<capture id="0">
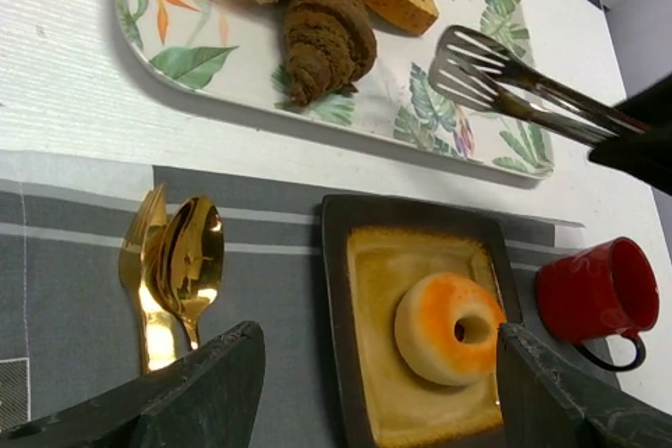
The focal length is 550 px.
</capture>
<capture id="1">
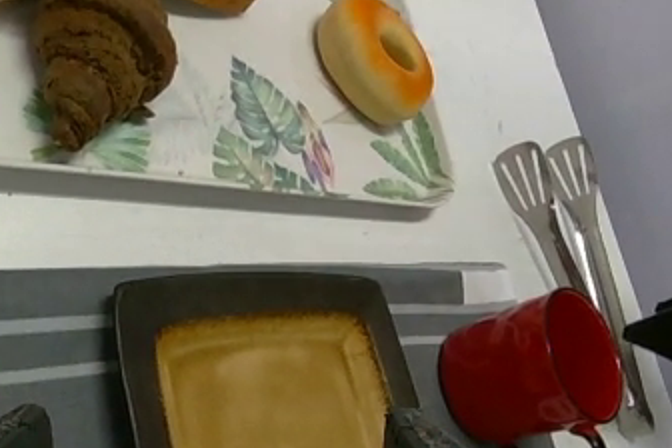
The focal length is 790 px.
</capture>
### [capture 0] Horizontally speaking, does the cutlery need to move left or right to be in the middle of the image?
right

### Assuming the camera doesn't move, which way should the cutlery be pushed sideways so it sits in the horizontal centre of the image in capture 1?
left

